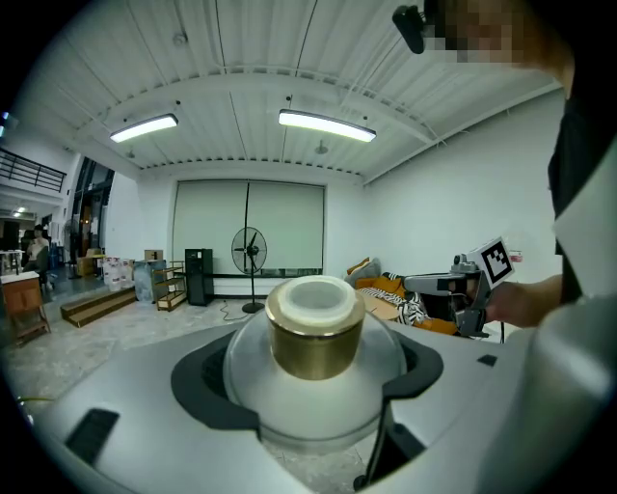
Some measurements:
### how far is point <290, 243> from point <235, 297> in real life
Give it in feet.
5.6

### how far is point <180, 214> from point <244, 197> in real life
Give it in feet.
5.3

### how far is point <415, 150> from point <429, 148> in real life
Give it in feet.
1.0

### What's the z-distance of point <180, 214> from the camera (feet)?
8.9

### Could you estimate how far point <235, 297> is from the camera (feet)?
9.5

### Do you think point <329, 231> or point <429, 148> is closer to the camera?
point <429, 148>

### In terms of distance to the camera, which is greater: point <290, 243> or point <415, 150>?
point <290, 243>

### I'd like the distance from the camera to point <244, 197>. Give it in feet.
10.0

